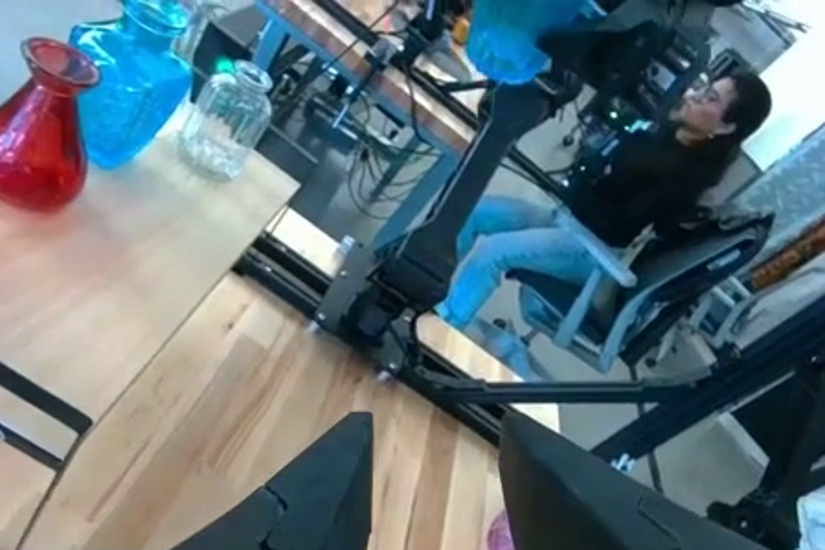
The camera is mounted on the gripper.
How far should I advance the hand so its fingertips are level with the red vase?
0.297m.
tell me up or down in the wrist image to point at the red vase
Up.
lateral/vertical alignment correction for the turquoise bottle
Left 0.202m, up 0.065m.
sideways offset the red vase vs gripper
Left 0.244m.
would 0.16m of forward travel leave the gripper short of the turquoise bottle
Answer yes or no.
Yes.
